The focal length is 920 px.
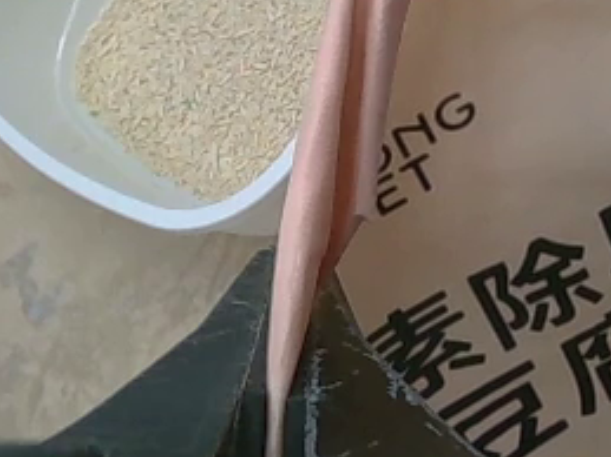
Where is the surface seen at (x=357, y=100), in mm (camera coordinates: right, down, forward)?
(7, -16, 115)

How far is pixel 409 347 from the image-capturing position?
18.2cm

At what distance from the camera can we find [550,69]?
16.7 centimetres

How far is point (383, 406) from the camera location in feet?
0.29

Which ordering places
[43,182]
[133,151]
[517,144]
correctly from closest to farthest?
[517,144], [133,151], [43,182]

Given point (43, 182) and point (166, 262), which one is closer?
point (166, 262)

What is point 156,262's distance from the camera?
0.48 m

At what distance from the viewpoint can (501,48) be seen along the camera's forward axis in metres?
0.17

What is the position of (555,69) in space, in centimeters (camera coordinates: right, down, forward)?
(4.6, -3.0, 16.7)

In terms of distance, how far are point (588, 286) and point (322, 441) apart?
12.1 centimetres

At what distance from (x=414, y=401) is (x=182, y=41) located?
1.489 ft

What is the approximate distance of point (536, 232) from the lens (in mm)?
180

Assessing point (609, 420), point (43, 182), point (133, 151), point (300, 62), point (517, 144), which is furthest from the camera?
point (43, 182)

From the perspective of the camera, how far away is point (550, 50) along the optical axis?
166 mm

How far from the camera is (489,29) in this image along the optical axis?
0.16 m

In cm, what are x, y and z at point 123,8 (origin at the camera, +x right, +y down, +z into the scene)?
(-11.1, -13.5, 55.5)

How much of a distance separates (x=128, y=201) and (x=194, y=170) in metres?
0.10

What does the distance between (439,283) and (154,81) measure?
0.37 m

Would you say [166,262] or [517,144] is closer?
[517,144]

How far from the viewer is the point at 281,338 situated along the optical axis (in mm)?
104

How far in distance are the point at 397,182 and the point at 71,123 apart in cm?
39.0

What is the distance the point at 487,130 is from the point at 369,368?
0.274ft

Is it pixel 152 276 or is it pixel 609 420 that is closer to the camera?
pixel 609 420
